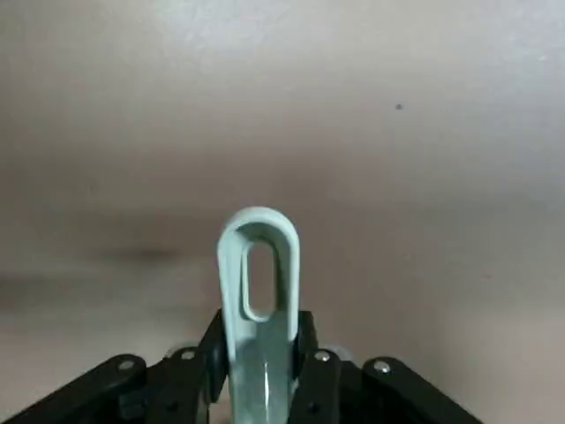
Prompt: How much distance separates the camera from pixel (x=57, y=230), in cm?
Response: Approximately 25.5cm.

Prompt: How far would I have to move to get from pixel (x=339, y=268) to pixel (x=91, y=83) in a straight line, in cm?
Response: Roughly 21.9cm.

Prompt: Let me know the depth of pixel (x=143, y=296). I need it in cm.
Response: I'd estimate 26.3cm.

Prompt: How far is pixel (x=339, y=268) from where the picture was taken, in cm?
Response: 25.5cm, roughly.

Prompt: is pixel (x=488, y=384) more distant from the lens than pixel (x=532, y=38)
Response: yes

